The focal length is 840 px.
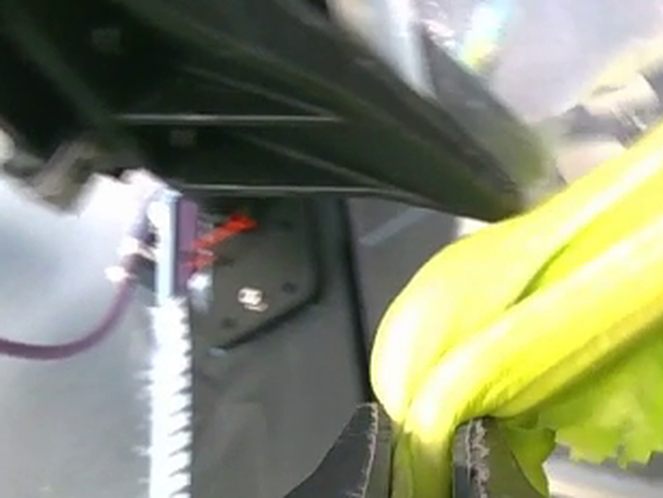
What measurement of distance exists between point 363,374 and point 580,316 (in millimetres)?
234

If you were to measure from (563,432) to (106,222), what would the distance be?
46.8 centimetres

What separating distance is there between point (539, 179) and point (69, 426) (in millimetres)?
392

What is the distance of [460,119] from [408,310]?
40 millimetres

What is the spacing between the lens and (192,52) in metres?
0.161

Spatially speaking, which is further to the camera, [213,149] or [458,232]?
[458,232]

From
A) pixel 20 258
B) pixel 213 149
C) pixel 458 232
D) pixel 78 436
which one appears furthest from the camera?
pixel 20 258

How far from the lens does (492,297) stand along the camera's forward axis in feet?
0.447

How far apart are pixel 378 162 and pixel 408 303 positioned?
0.035m

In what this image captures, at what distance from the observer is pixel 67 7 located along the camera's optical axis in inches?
6.06

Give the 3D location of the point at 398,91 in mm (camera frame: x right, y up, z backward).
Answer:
(12, 28, -152)

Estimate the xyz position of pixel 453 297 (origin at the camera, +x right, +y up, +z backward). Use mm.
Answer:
(20, -8, -137)

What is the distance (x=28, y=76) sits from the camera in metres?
0.174

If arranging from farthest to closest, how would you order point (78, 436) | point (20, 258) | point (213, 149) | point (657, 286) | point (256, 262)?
point (20, 258) → point (78, 436) → point (256, 262) → point (213, 149) → point (657, 286)

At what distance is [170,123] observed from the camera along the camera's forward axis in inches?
6.85

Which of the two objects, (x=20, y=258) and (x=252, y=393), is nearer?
(x=252, y=393)

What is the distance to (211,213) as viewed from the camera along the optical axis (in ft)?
1.547

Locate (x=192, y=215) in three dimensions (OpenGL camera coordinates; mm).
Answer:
(-78, 18, -499)

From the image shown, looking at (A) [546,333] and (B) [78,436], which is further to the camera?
(B) [78,436]

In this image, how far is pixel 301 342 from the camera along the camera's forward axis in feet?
1.286

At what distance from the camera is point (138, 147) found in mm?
182

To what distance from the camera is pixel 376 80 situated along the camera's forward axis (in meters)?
0.151

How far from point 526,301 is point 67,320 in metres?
0.456
